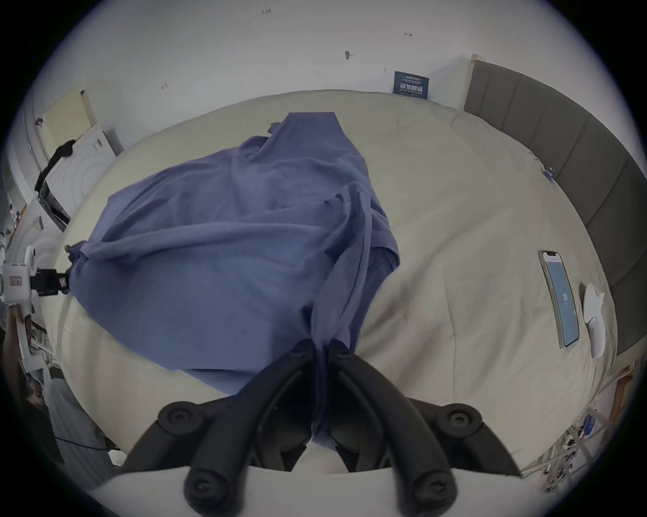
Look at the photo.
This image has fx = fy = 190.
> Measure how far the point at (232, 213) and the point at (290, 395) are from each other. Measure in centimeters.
18.2 cm.
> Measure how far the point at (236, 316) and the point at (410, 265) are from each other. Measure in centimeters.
15.2 cm.
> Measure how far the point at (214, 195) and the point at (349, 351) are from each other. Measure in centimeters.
23.1 cm.
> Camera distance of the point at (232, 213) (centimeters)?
18.7 cm.
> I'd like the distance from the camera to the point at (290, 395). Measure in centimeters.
6.4 cm.
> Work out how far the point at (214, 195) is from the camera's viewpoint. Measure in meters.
0.209 m.
